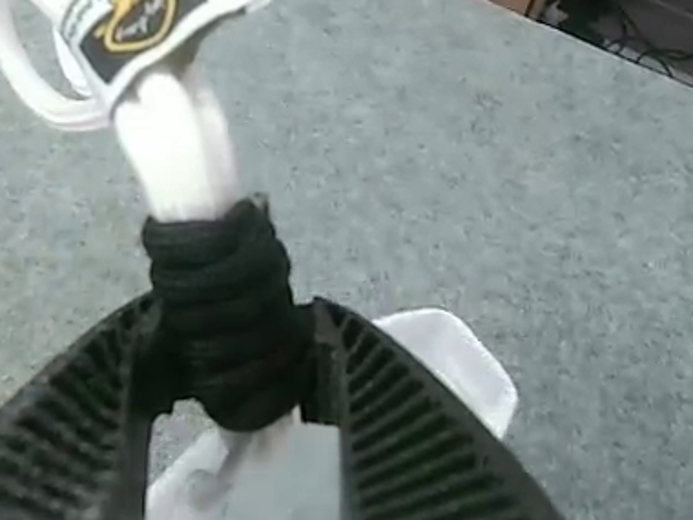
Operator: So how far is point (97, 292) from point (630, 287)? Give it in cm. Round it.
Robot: 26 cm.
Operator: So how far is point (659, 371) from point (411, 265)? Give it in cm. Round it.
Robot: 12 cm.
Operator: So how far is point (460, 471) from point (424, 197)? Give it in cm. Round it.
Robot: 33 cm.
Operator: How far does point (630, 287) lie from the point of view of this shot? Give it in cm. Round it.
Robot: 42 cm.
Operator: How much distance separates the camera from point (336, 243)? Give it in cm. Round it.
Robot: 41 cm.
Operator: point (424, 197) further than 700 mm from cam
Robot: No.
